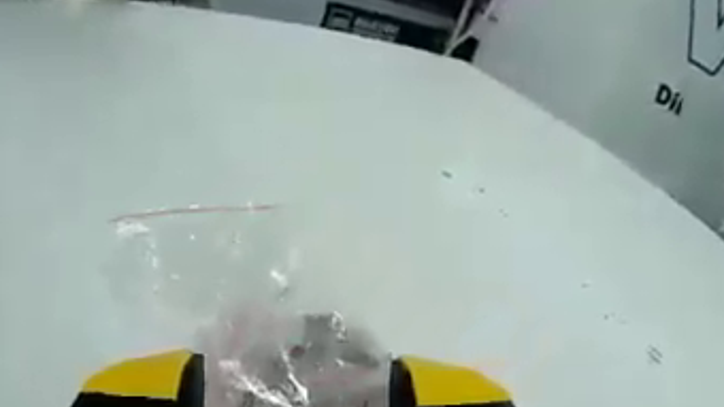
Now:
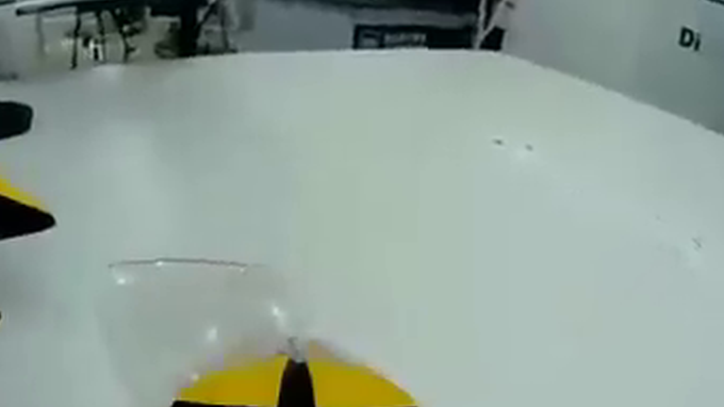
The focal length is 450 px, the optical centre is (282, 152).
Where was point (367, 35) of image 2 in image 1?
[338, 14]
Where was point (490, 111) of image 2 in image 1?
[445, 131]
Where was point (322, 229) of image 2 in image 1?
[185, 257]
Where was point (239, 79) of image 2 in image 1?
[173, 36]
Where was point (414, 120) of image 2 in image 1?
[353, 124]
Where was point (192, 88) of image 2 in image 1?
[116, 36]
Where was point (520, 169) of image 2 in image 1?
[463, 215]
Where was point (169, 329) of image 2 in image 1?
out of view
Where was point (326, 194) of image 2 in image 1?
[210, 207]
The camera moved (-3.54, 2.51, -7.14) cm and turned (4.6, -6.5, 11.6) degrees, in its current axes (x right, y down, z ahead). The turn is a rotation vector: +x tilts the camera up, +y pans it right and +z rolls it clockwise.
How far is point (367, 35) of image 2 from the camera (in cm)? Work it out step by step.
Match in image 1: (338, 14)
Lens distortion: small
With the camera's turn undone = (338, 14) rotated by (-4.6, 6.5, -11.6) degrees = (363, 37)
Shift in x = 363 − 367 = -4 px, too small to triangulate
Depth by eye ≈ 240.9 cm
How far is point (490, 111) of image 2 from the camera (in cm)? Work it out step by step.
Match in image 1: (445, 131)
Lens distortion: too large to triangulate
Depth by eye ≈ 55.0 cm
